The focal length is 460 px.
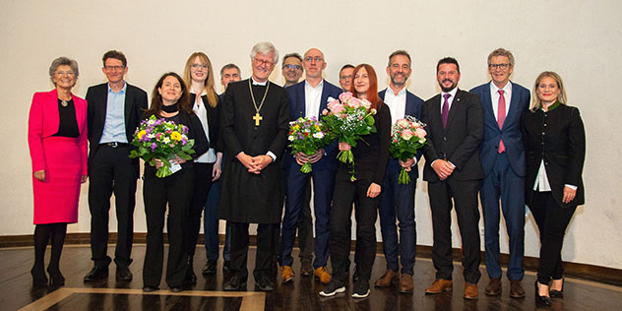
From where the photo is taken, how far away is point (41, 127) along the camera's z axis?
3947 millimetres

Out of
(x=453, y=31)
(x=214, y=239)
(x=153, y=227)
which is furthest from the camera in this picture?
(x=453, y=31)

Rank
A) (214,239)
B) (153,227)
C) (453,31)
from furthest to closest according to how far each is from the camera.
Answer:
1. (453,31)
2. (214,239)
3. (153,227)

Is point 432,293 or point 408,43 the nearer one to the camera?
point 432,293

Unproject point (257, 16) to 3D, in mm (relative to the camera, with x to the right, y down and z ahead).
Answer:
(-744, -1931, 6418)

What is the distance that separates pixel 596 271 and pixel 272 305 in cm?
349

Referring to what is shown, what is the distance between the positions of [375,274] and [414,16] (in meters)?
3.39

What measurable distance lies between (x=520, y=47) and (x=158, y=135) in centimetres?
420

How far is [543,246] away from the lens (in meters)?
3.79

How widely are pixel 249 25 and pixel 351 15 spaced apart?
1419 mm

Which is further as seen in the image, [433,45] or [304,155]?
[433,45]

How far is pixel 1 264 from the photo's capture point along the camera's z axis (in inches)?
186

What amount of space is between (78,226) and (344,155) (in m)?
4.40

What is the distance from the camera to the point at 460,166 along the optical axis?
145 inches

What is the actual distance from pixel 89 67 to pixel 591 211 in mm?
6423

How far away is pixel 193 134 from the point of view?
377 cm

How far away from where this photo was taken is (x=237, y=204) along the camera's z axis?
12.1ft

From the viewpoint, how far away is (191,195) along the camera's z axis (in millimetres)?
3732

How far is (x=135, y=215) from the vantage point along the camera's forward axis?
639 centimetres

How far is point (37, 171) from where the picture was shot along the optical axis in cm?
387

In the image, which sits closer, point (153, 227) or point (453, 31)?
point (153, 227)

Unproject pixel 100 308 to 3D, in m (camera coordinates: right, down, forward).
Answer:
(-1.45, 1.06, 3.19)

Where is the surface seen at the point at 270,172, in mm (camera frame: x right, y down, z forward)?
(-330, 139, 3740)
